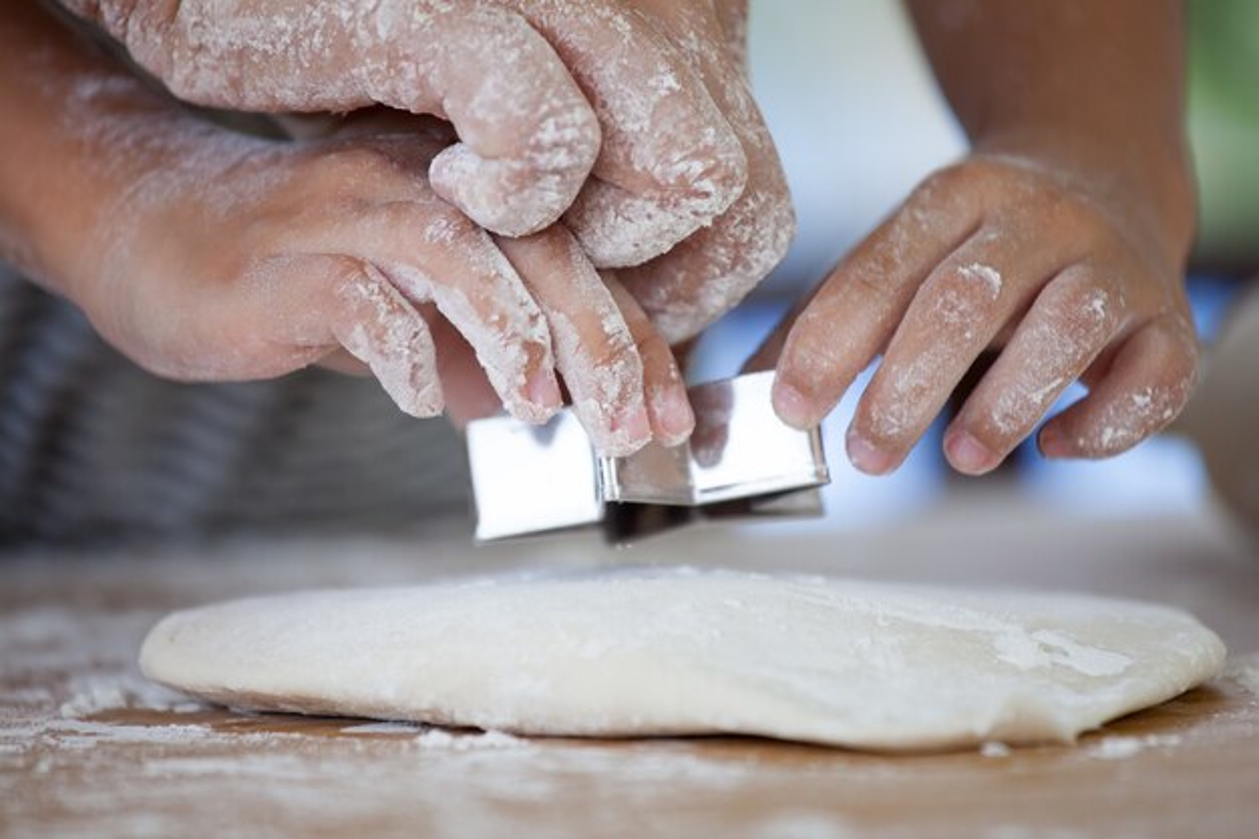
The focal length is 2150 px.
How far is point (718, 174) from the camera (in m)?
0.408
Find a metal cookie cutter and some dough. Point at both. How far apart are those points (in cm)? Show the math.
Metal cookie cutter: pixel (652, 473), depth ≈ 44.9 cm
Dough: pixel (696, 658), depth ≈ 38.7 cm
Gap across the image ≈ 3.3 cm
Depth gap = 44.9 - 38.7 = 6.2 cm
Distance = sqrt(gap across the image^2 + depth gap^2) = sqrt(3.3^2 + 6.2^2) = 7.0 cm
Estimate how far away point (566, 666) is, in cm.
39.5
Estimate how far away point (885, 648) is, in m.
0.403
